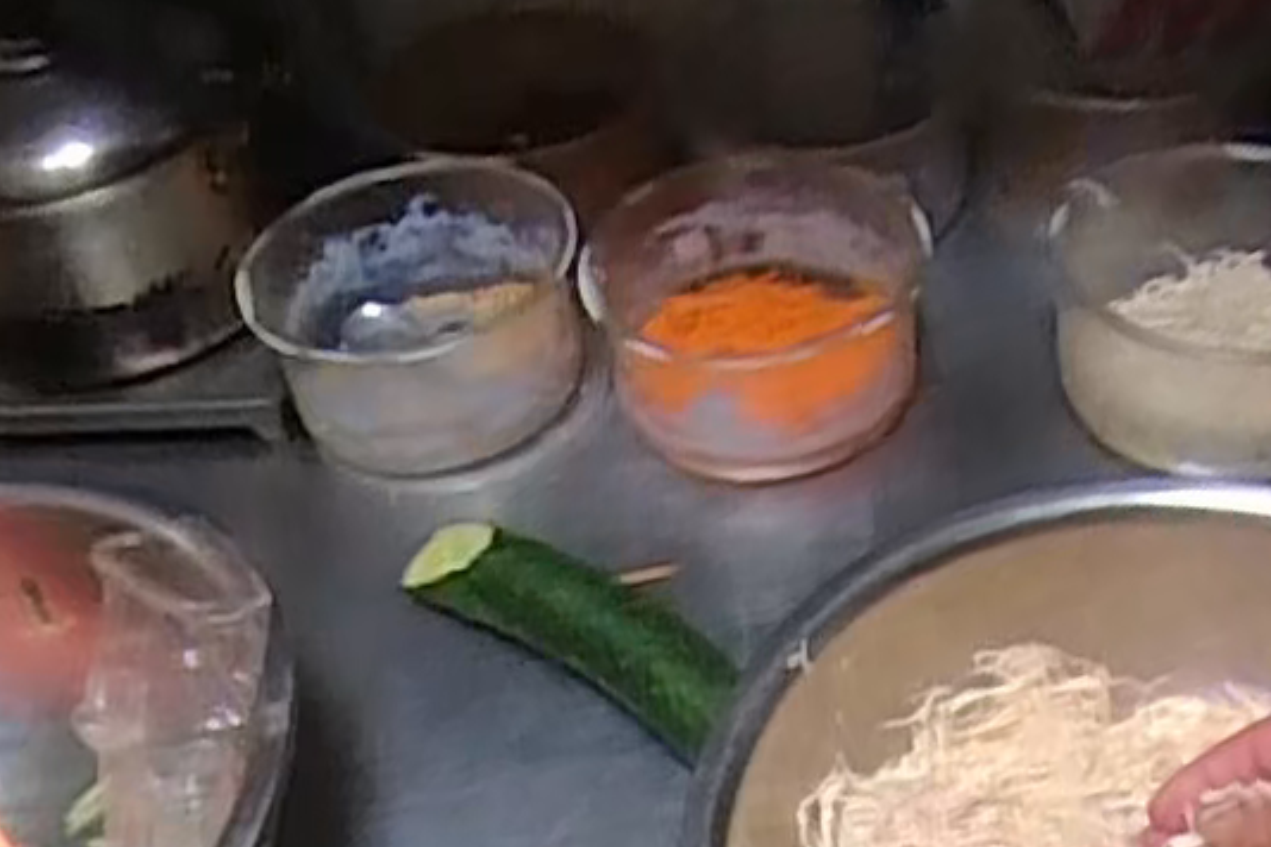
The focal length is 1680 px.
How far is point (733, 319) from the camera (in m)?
0.855
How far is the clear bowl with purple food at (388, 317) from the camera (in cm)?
92.0
